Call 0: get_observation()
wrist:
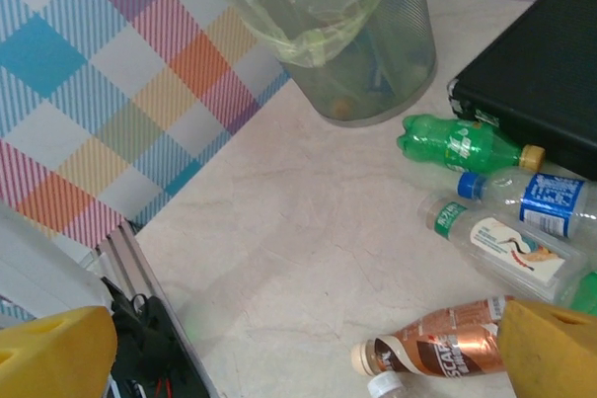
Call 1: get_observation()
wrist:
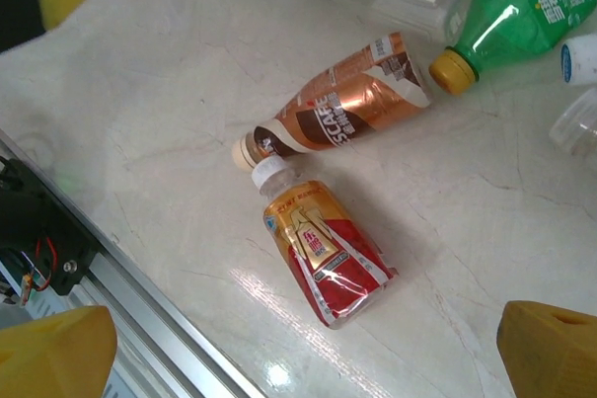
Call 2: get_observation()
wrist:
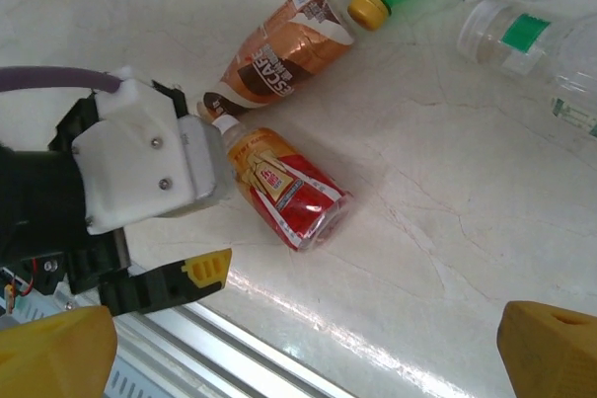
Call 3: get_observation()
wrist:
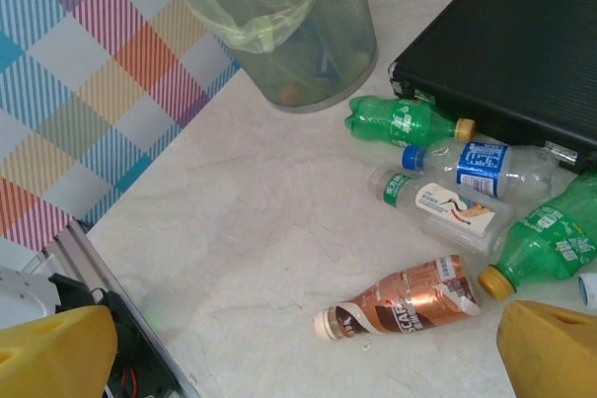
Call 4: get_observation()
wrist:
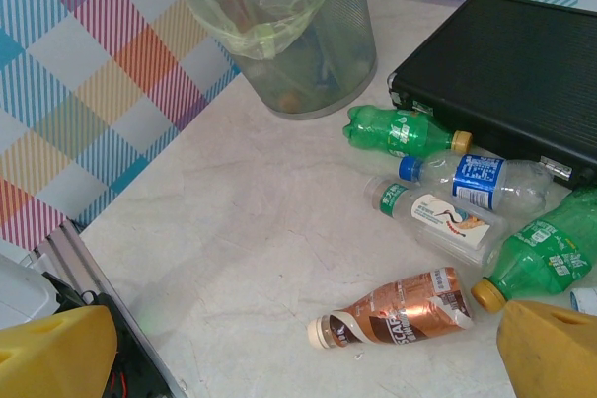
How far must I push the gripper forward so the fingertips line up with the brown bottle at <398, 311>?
202 mm.
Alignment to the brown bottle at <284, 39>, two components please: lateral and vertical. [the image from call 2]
Left 14 mm, up 37 mm.
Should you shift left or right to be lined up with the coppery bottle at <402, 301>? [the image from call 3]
Right.
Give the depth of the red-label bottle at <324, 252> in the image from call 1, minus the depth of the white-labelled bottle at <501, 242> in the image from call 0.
-98 mm.
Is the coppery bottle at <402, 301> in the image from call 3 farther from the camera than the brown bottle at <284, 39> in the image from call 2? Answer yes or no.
Yes.
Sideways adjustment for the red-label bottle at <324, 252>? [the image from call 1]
Right 14 mm.
